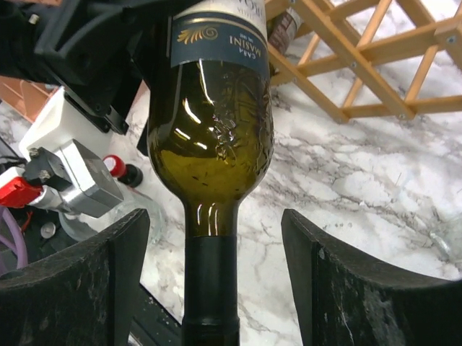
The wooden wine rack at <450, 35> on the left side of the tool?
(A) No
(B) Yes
(A)
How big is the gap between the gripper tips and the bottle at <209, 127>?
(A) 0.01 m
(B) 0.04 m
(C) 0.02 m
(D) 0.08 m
(B)
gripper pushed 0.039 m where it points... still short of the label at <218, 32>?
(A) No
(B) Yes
(B)
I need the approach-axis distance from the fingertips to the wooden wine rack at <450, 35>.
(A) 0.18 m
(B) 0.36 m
(A)
